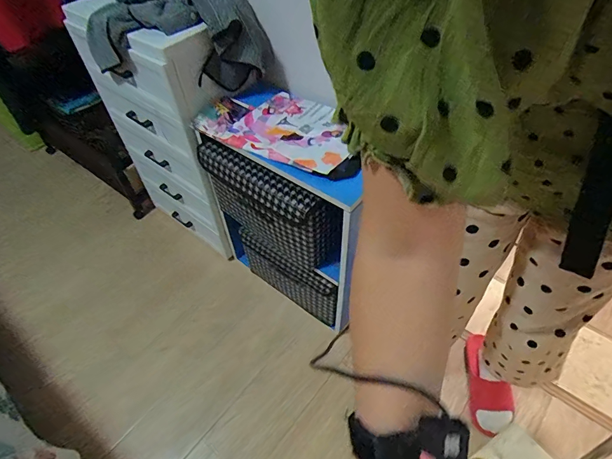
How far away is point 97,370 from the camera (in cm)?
111.4

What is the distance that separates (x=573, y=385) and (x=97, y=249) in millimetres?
1579

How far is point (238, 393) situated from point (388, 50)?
3.494 feet

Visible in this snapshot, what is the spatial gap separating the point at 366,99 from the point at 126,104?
1013 millimetres

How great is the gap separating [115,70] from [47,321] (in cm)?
81.2

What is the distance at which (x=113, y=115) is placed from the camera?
41.94 inches

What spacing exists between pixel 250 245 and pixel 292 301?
9.05 inches

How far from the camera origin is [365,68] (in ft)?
0.605

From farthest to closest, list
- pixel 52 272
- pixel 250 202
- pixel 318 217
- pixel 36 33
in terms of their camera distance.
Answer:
pixel 52 272, pixel 36 33, pixel 250 202, pixel 318 217

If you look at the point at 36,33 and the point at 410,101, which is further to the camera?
the point at 36,33

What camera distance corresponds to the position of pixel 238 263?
4.386 ft

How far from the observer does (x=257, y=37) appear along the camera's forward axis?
90.1 centimetres

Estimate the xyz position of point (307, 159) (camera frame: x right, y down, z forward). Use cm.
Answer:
(0.2, -14.7, 78.5)

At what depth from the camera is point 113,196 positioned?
4.916ft

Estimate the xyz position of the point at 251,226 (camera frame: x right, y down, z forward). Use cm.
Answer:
(-15.3, -0.7, 103.3)

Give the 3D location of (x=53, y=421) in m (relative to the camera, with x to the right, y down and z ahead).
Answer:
(-0.684, 0.520, 0.991)

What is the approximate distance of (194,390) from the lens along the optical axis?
1.067m

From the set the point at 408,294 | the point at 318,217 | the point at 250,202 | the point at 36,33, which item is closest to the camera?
the point at 408,294

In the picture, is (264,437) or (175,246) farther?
(175,246)

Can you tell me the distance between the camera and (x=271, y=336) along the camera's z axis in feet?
3.759

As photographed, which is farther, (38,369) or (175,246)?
(175,246)

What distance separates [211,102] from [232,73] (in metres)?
0.087

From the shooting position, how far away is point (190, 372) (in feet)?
3.591
